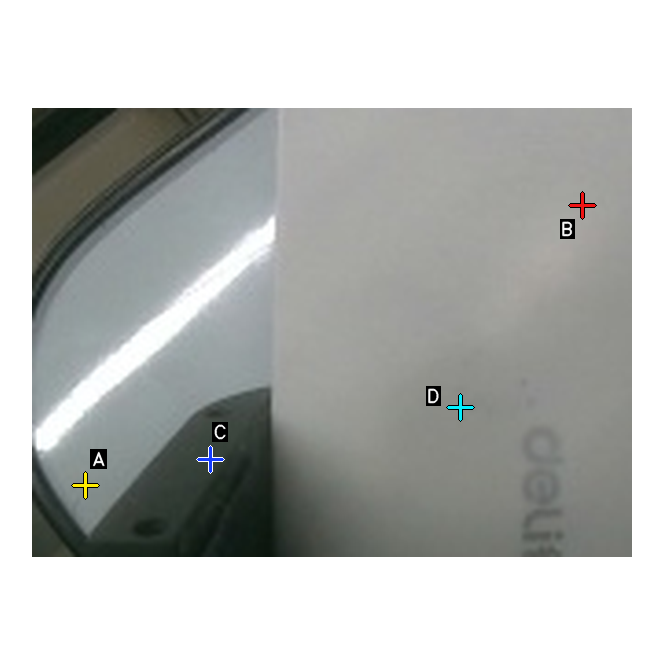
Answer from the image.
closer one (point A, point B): point B
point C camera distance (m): 0.082
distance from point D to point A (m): 0.061
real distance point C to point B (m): 0.050
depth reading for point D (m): 0.089
